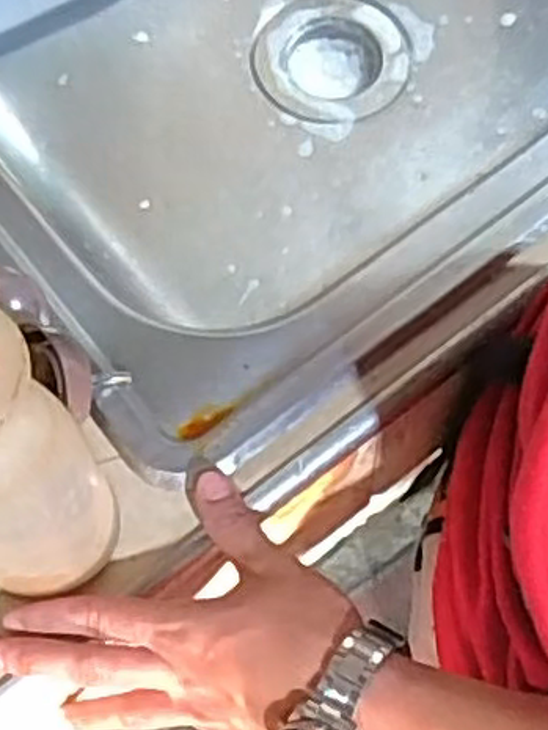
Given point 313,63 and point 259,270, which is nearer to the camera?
point 259,270

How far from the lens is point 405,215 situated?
2.391 feet

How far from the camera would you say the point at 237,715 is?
17.65 inches

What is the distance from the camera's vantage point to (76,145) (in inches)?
28.58

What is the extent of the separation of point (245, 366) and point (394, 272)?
0.094 meters

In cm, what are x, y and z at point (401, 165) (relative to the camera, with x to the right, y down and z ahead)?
(8.8, -13.6, 74.4)

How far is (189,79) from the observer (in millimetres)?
768

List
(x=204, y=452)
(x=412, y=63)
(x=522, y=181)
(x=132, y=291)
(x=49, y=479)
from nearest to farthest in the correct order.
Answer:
(x=49, y=479), (x=204, y=452), (x=522, y=181), (x=132, y=291), (x=412, y=63)

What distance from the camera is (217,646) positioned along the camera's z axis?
0.438 metres

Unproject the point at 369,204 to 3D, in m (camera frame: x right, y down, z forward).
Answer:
(0.065, -0.108, 0.733)

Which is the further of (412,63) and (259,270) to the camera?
(412,63)

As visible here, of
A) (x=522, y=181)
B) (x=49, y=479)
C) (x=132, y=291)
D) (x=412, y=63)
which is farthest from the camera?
(x=412, y=63)

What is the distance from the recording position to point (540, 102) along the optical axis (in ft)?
2.486

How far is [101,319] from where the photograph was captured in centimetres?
54.1

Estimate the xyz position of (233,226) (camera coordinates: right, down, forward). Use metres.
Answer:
(-0.028, -0.092, 0.722)

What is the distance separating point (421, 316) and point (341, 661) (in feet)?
0.633

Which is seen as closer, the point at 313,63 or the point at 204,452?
the point at 204,452

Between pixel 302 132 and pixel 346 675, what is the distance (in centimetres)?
44.5

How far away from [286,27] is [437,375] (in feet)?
1.211

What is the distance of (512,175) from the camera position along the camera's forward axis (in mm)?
577

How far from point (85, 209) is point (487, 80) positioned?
11.86 inches

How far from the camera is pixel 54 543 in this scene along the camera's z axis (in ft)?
1.411

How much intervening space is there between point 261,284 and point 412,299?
17.9 cm
